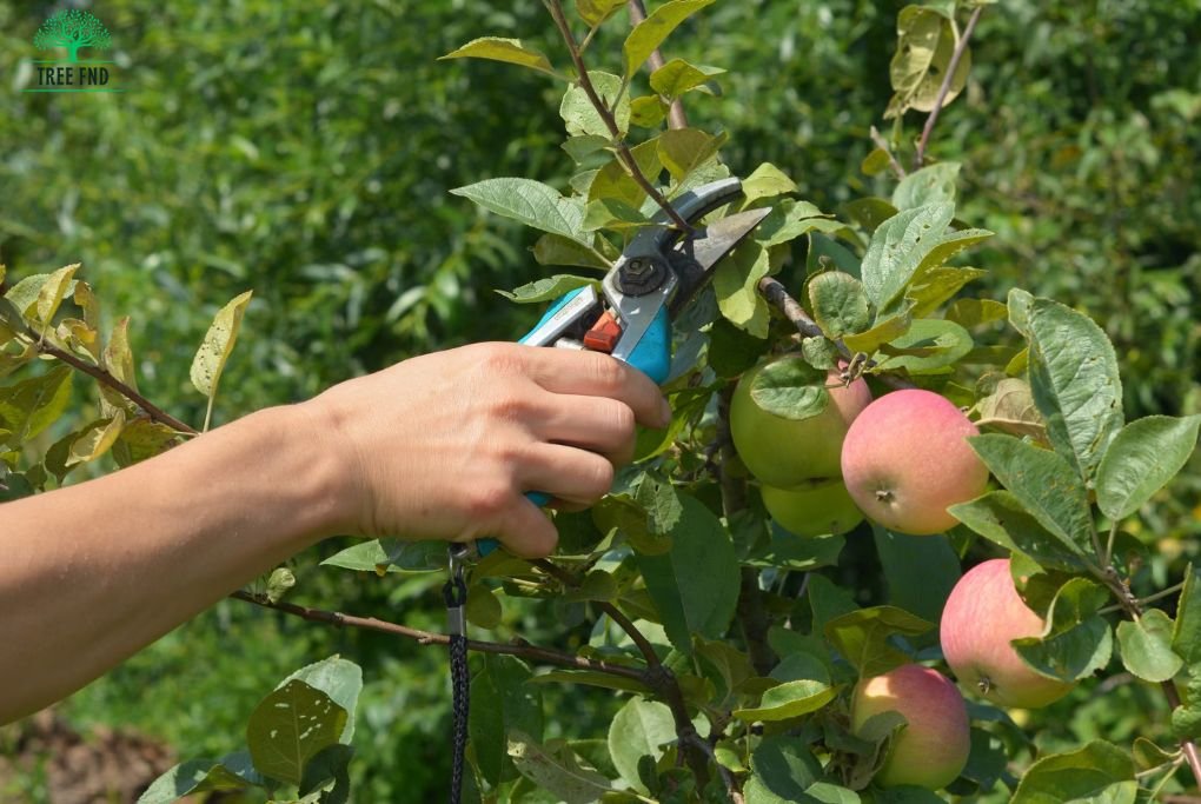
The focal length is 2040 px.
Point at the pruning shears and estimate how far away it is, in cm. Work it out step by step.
Pixel: (643, 297)
Opposite edges: (452, 559), (736, 181)
Size in pixels = √((736 − 452)² + (559 − 181)²) = 473 px
Physical size ≈ 20.5 cm
Depth = focal length × physical size ÷ size in pixels = 2040 × 20.5 ÷ 473 = 88.4 cm
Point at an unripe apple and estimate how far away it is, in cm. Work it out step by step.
Pixel: (911, 462)
Opposite edges: (889, 393), (935, 532)
Size in pixels = √((935 − 889)² + (532 − 393)²) = 146 px
Physical size ≈ 6.1 cm
Depth = focal length × physical size ÷ size in pixels = 2040 × 6.1 ÷ 146 = 85.2 cm
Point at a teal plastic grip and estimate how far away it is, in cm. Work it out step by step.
Pixel: (639, 359)
Opposite edges: (476, 549), (665, 309)
Size in pixels = √((665 − 476)² + (549 − 309)²) = 305 px
Physical size ≈ 13.1 cm
Depth = focal length × physical size ÷ size in pixels = 2040 × 13.1 ÷ 305 = 87.6 cm
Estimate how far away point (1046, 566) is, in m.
0.813
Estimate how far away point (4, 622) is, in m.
0.760
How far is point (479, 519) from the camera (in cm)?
80.7
